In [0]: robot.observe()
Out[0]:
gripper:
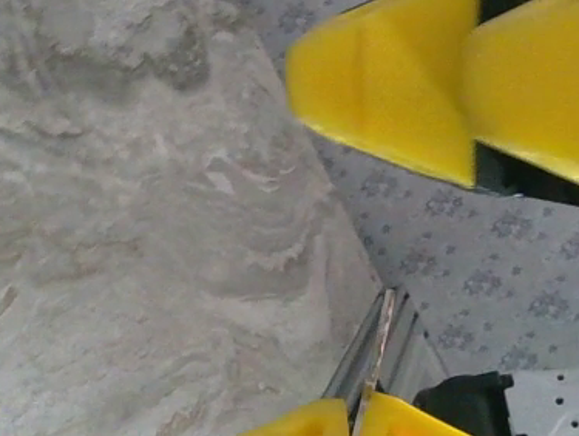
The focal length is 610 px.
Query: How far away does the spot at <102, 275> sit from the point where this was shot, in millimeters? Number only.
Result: 369
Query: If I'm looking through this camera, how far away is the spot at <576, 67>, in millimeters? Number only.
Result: 78
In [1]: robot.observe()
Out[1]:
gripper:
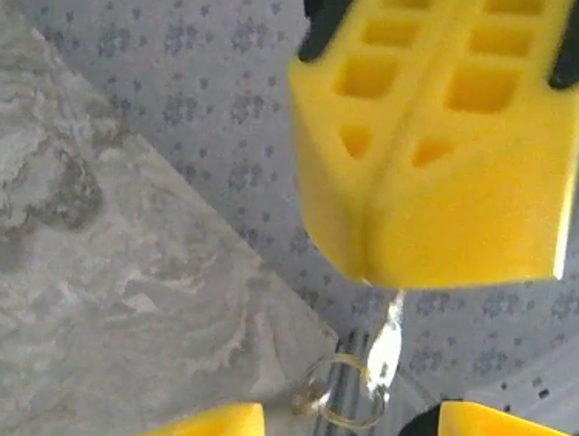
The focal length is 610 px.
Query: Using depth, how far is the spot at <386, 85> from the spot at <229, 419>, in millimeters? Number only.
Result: 58
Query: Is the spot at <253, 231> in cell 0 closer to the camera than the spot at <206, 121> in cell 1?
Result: yes
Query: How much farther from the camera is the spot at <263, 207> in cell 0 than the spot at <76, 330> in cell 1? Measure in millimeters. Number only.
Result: 109
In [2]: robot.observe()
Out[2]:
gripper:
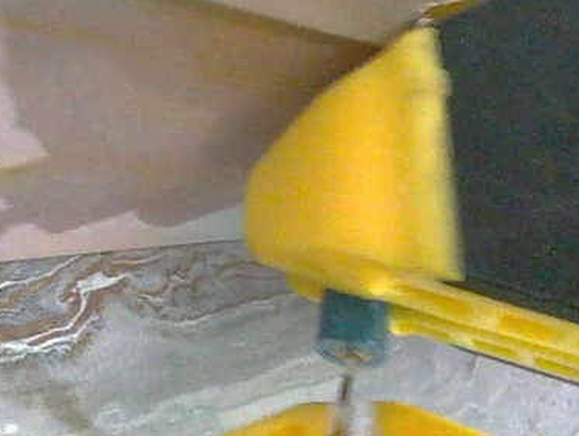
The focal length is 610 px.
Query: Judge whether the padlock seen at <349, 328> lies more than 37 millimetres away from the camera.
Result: yes
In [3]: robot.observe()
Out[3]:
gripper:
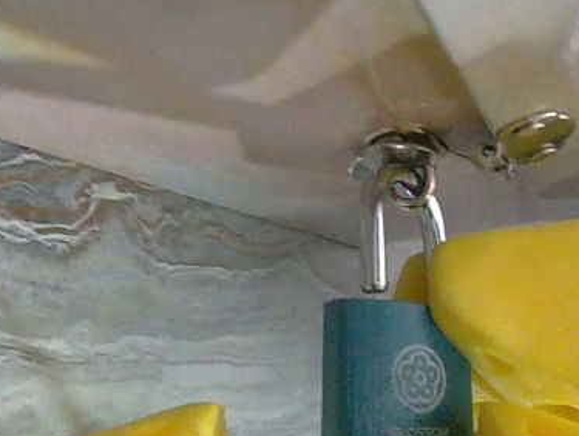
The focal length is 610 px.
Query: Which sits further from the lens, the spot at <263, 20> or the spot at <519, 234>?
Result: spot at <519, 234>
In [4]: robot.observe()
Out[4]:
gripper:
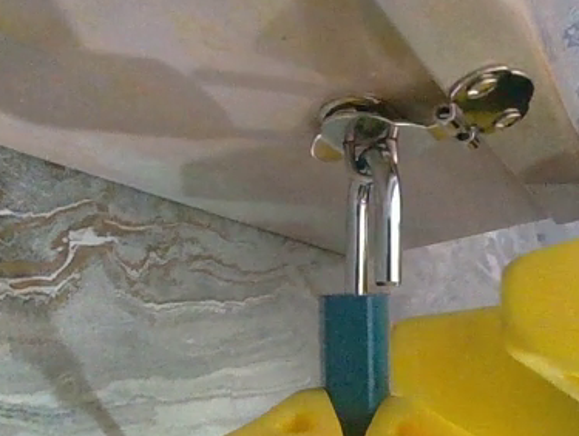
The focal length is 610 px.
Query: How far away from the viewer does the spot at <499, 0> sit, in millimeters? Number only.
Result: 71
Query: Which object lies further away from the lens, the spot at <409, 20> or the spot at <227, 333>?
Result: spot at <227, 333>
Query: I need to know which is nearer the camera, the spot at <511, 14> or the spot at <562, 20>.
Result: spot at <511, 14>
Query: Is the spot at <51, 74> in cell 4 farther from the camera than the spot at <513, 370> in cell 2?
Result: no
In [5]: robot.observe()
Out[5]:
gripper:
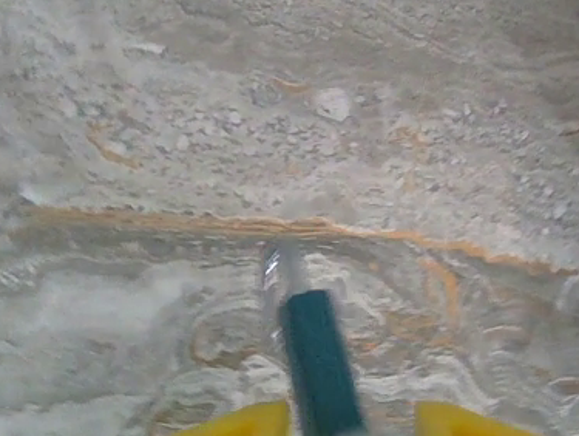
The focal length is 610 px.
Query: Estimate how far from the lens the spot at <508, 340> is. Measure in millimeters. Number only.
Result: 180
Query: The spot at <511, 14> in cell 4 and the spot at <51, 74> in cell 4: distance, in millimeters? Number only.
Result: 63
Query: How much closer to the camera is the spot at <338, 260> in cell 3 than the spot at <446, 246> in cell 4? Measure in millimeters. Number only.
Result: 111
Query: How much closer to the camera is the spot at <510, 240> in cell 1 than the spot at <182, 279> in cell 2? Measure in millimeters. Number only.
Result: 47
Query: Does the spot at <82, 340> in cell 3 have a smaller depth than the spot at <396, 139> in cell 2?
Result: no
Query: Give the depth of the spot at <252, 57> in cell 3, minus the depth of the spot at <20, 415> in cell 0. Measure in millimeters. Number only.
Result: -211
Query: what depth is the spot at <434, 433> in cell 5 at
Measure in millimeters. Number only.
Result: 77
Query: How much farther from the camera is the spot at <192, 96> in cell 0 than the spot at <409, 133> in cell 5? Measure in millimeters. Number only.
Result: 350
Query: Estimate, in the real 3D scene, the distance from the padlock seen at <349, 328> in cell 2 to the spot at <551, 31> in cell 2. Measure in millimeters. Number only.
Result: 50
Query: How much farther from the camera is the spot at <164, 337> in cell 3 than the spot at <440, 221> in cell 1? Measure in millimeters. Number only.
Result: 40
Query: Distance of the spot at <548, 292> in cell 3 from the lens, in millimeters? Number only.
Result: 89
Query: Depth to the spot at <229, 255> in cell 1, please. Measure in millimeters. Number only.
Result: 688
